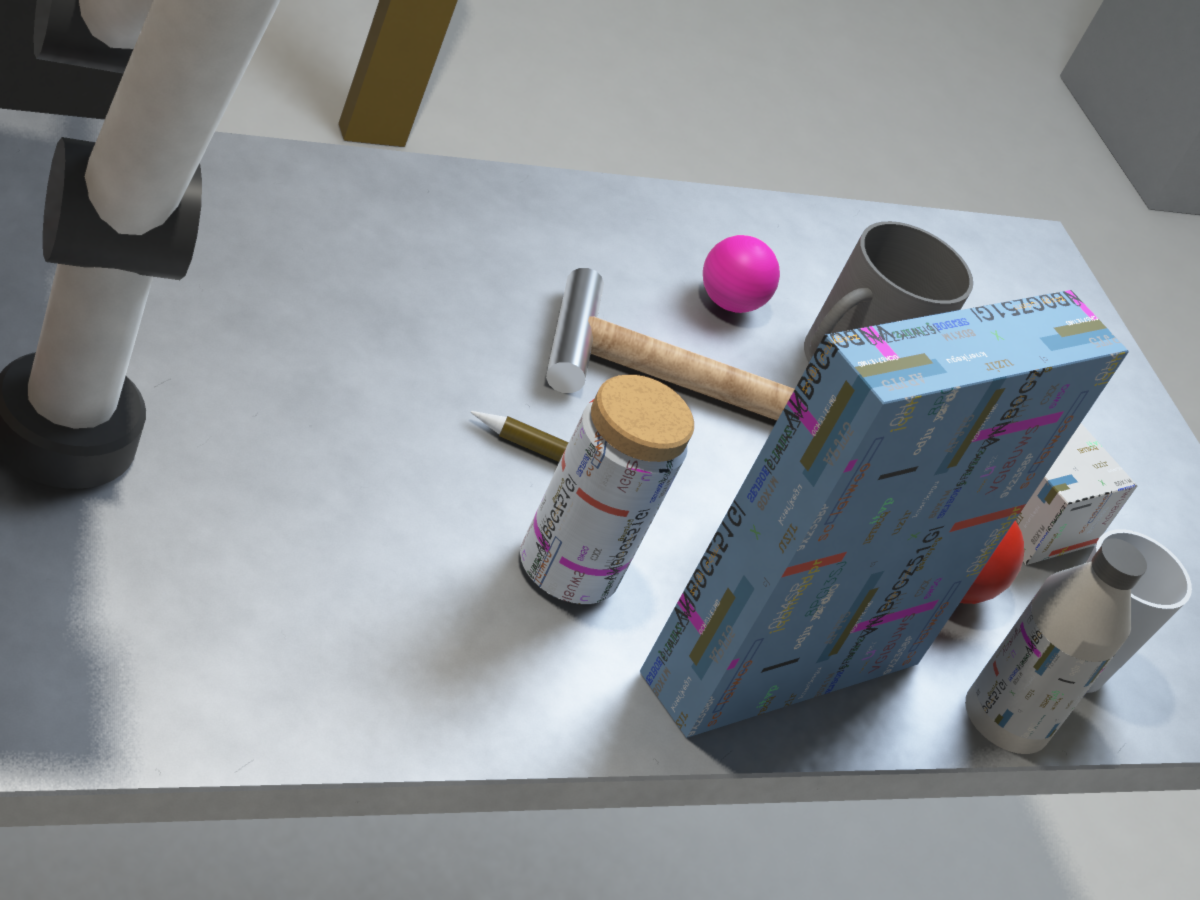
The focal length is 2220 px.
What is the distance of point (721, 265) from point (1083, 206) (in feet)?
6.903

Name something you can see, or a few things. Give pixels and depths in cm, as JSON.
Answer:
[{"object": "hammer", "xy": [645, 354], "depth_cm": 153.3}, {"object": "bottle", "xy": [1056, 650], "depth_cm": 134.8}]

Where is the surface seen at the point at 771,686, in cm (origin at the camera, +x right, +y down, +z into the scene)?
(10.3, 14.1, 132.8)

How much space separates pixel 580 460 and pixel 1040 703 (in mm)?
331

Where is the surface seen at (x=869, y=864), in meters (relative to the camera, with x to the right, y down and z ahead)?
(0.291, 0.447, 2.394)

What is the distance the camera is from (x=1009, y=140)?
11.963 ft

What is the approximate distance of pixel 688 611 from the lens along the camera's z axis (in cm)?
129.3

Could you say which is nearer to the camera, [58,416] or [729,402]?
[58,416]

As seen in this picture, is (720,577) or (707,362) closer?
(720,577)

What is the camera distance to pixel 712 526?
4.790 ft

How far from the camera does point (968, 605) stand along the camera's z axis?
149.3 centimetres

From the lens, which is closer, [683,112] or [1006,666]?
[1006,666]

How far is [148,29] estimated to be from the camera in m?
1.031

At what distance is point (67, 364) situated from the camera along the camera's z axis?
1.242 metres

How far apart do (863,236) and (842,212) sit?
21.1 centimetres

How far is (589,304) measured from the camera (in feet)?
5.057

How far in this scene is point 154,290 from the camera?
143.6 centimetres

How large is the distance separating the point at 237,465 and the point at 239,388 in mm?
69
